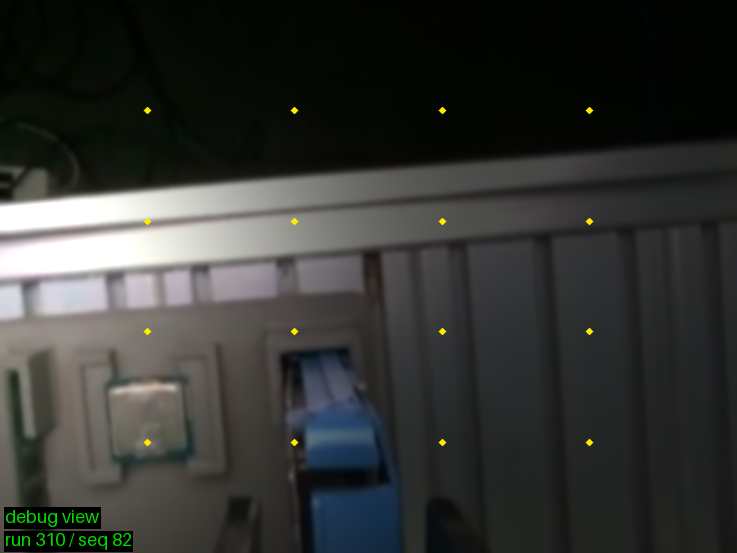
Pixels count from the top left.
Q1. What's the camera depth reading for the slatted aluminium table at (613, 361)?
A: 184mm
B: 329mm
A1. B

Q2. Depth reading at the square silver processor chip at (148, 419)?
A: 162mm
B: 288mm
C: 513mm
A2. B

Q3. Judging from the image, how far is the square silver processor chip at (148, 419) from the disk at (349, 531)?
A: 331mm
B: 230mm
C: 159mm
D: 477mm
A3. C

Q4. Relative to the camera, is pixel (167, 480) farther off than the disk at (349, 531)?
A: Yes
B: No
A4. A

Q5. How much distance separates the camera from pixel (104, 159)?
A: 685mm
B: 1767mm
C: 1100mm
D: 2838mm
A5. C

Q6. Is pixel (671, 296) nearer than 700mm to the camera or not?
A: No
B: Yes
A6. B

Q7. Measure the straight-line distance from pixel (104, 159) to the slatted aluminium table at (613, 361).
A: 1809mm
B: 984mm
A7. B

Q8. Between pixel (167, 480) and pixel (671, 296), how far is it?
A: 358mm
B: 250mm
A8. B

